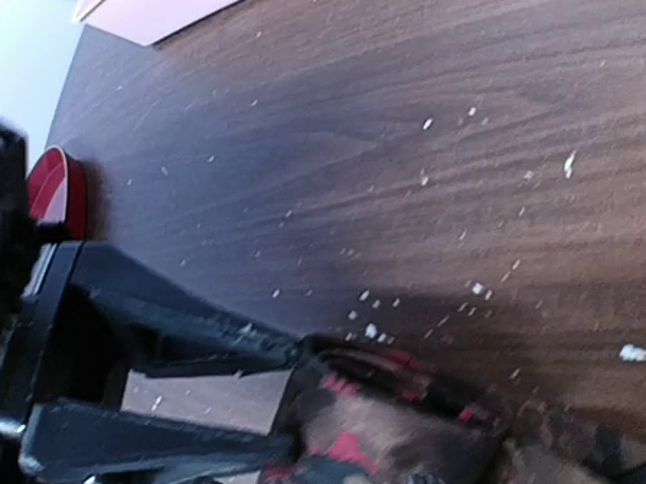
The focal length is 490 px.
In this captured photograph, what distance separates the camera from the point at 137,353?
17.3 centimetres

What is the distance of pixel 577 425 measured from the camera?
13.5 centimetres

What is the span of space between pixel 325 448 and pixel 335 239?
0.109m

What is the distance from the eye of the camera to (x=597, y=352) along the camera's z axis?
5.45 inches

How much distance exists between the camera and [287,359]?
159 mm

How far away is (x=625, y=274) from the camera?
138mm

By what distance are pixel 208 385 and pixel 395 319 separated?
4.98 inches

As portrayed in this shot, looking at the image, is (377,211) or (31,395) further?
(377,211)

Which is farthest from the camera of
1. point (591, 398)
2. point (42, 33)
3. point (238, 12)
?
point (42, 33)

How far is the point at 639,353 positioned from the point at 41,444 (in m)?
0.177

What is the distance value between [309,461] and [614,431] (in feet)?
0.313

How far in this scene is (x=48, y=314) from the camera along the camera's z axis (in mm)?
134

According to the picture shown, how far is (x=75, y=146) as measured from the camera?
0.539 metres

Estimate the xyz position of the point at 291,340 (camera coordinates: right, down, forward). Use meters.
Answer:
(-0.010, 0.032, 0.159)

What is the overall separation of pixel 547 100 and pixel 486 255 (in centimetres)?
6.4

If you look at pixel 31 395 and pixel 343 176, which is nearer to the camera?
pixel 31 395

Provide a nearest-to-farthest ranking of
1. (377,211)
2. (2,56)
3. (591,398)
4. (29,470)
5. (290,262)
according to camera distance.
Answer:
(29,470) → (591,398) → (377,211) → (290,262) → (2,56)

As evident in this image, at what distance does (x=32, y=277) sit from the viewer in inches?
5.63

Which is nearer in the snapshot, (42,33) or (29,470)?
(29,470)

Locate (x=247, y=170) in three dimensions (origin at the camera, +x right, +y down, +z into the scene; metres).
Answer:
(-0.044, -0.042, 0.283)

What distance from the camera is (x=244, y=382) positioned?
0.243m

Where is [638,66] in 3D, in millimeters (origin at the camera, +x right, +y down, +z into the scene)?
(115, -63, 145)

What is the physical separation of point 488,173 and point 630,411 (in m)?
0.101
